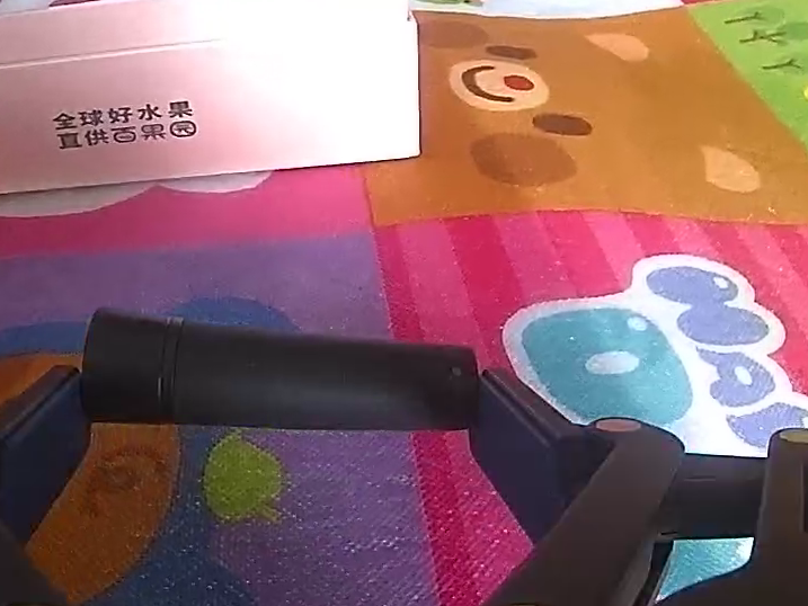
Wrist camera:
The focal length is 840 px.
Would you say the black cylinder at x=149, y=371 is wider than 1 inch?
No.
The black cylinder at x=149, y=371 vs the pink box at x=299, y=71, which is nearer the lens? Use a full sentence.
Of the pink box at x=299, y=71 and the black cylinder at x=149, y=371, the one nearer the lens is the black cylinder.
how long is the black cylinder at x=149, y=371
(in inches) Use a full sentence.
From one end to the other, the black cylinder at x=149, y=371 is roughly 2.4 inches.
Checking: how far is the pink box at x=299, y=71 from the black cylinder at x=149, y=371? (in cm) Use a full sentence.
The direct distance between the pink box at x=299, y=71 and the black cylinder at x=149, y=371 works out to 16.7 centimetres.
